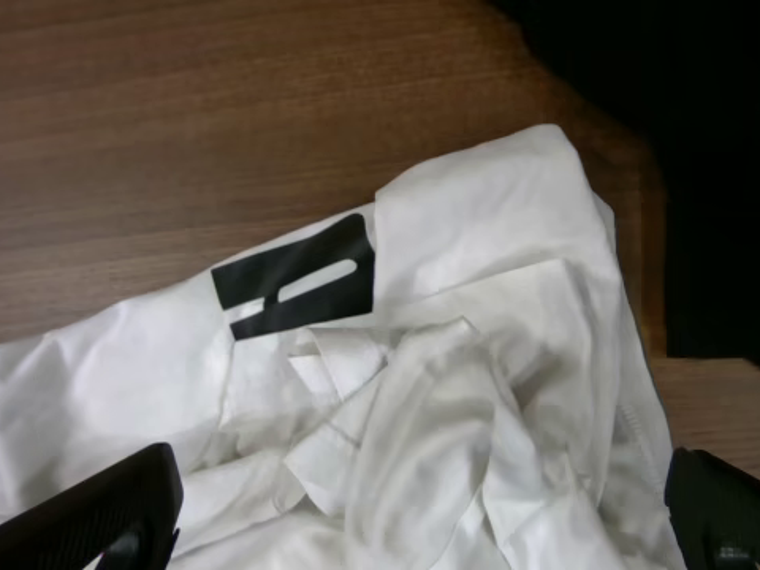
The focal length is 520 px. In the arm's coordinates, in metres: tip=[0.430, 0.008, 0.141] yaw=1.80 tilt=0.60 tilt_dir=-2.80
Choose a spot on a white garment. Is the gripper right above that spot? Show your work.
White garment: pixel (300, 409)
Where the gripper would land: (458, 411)
Error right in the image ≈ -0.074 m
Error up in the image ≈ 0.001 m
Image right, in the arm's axes = (cos(yaw), sin(yaw)) = (cos(1.80), sin(1.80)) = (-0.227, 0.974)
Image up, in the arm's axes = (-sin(yaw), cos(yaw)) = (-0.974, -0.227)
Move = error right · image right + error up · image up = -0.074 · (-0.227, 0.974) + 0.001 · (-0.974, -0.227) = (0.016, -0.072) m
Goal = tip + move = (0.430, 0.008) + (0.016, -0.072) = (0.446, -0.064) m
Length of the move = √(0.016² + (-0.072)²) = 0.074 m
Lined up (within 0.02 m)? 0.074 ≥ 0.02, so no
